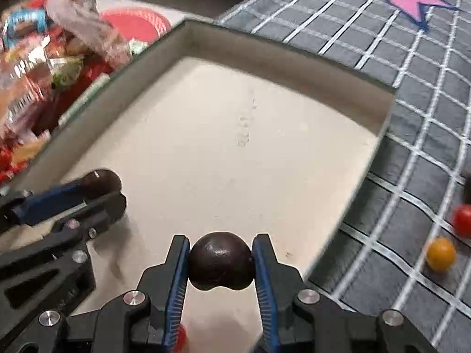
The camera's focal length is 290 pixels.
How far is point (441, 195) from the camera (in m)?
0.157
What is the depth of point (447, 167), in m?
0.165
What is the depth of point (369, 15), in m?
0.268
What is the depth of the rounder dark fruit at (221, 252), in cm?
11.6
